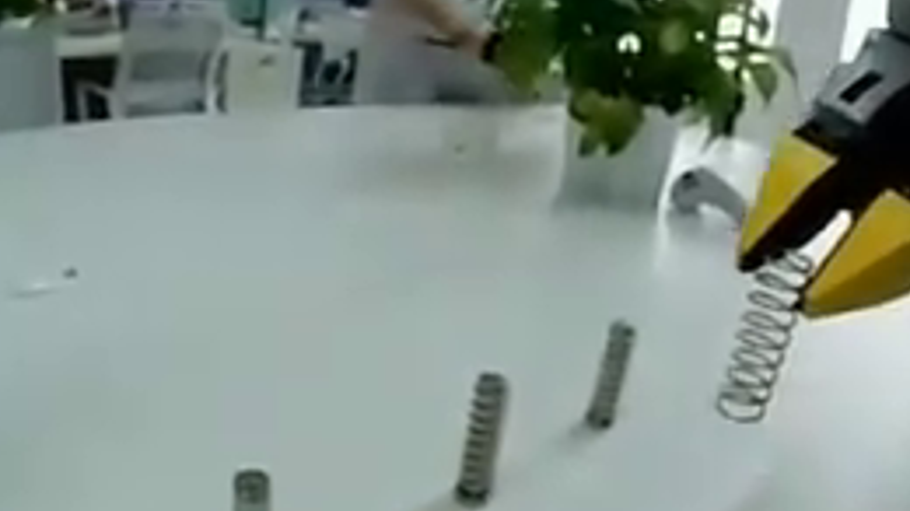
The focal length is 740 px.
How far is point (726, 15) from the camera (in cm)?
81.7
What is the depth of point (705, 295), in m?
0.61
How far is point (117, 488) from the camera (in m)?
0.27
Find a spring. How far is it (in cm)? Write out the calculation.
Position in the image: (775, 299)
Edges: (737, 422), (787, 257)
Size in the image = √((787 - 737)² + (422 - 257)²) = 172 px
True size ≈ 4.9 cm
Depth = focal length · true size / size in the image = 740 · 4.9 / 172 = 21.1 cm
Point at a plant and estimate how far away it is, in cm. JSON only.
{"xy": [666, 40], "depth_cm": 80.4}
